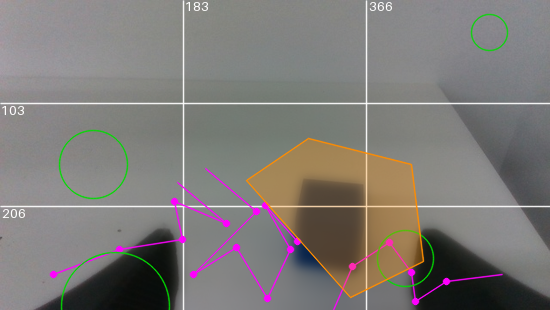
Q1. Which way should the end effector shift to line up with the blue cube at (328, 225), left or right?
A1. right

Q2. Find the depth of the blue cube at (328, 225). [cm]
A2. 27.7 cm

